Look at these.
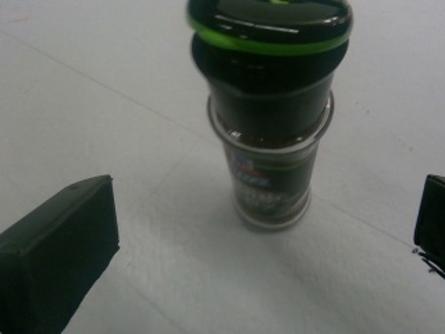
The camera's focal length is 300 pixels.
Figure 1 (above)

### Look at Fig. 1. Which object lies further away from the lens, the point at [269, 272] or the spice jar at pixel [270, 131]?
The point at [269, 272].

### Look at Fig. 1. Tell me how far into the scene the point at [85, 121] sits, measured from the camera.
8.5 in.

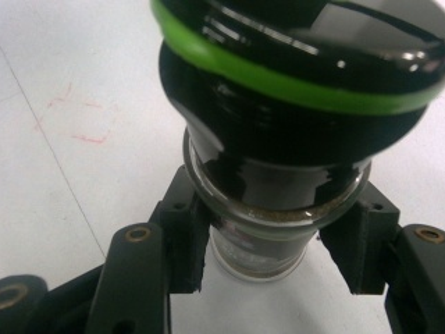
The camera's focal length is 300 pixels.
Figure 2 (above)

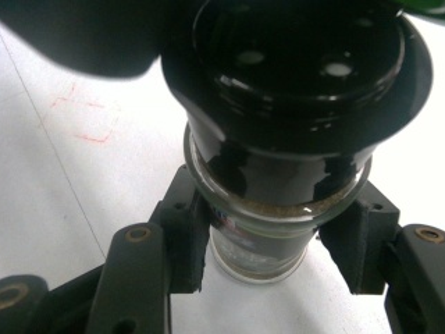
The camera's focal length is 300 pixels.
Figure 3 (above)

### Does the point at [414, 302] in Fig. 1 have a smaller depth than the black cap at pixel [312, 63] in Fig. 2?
No.

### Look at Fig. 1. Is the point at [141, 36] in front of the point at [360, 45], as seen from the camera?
No.

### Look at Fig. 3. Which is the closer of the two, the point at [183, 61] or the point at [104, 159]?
The point at [183, 61].

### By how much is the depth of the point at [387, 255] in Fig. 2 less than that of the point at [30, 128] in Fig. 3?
3.9 in.

